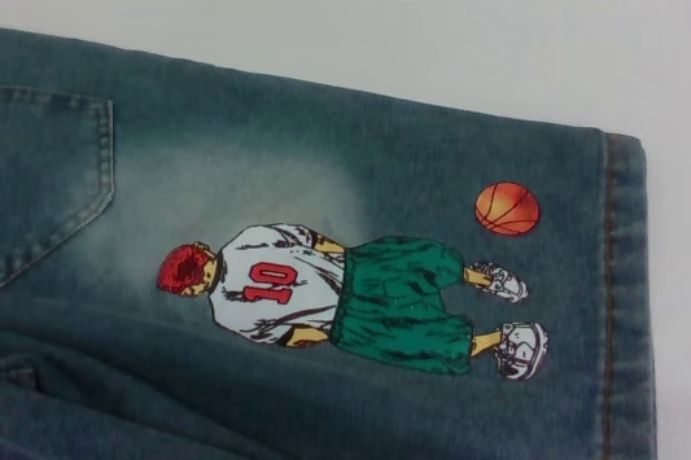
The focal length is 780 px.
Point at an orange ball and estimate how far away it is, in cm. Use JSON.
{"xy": [507, 207], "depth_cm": 34.9}
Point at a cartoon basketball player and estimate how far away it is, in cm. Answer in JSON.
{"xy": [349, 297], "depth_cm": 33.4}
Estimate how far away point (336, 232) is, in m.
0.354
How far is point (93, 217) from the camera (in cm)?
37.5
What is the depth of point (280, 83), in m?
0.411
